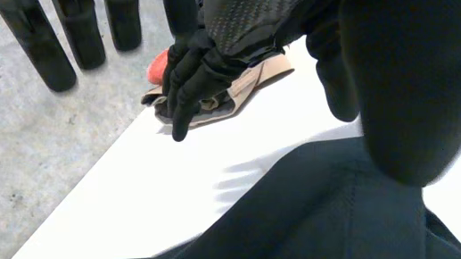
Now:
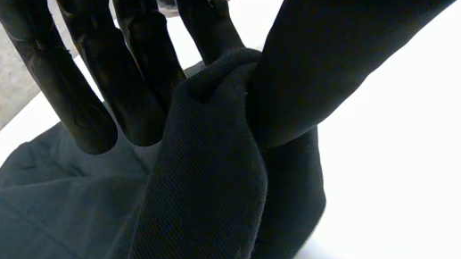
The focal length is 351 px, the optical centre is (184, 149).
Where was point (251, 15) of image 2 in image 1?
[282, 120]
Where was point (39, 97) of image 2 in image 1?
[32, 242]
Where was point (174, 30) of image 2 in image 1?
[185, 148]
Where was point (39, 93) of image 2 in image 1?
[32, 236]
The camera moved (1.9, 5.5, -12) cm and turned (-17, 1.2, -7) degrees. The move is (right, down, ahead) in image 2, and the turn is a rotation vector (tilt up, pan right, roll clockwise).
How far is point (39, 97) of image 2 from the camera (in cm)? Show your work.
Match in image 1: (32, 242)
Lens distortion: small
Corrected for the turn = (32, 242) rotated by (17, -1.2, 7) degrees = (23, 117)
Shift in y = 117 − 97 = 20 px
Pixels from centre = 117 − 149 = -32 px
Depth = (focal length × move down − pixels from centre × move ahead) ÷ shift = (351 × 5.5 − (-32) × (-12)) ÷ 20 = (1930.5 − 384) ÷ 20 = 1546.5 ÷ 20 = 77.3 cm
